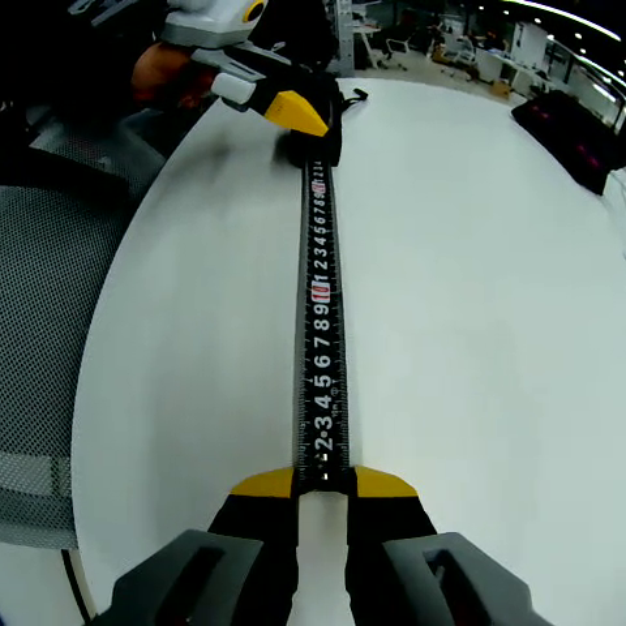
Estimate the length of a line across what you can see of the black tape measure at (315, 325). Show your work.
Real span ≈ 2.1 cm
Edge pixels: (299, 325), (343, 325)
Apparent span = 343 − 299 = 44 px
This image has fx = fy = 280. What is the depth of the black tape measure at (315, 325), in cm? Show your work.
Depth = focal length × real span / apparent span = 280 × 2.1 / 44 = 13.4 cm
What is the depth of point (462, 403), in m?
0.13
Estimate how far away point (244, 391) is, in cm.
14.1
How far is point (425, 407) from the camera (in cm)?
13.2
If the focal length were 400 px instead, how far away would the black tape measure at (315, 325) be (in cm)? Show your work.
Depth = focal length × real span / apparent span = 400 × 2.1 / 44 = 19.1 cm
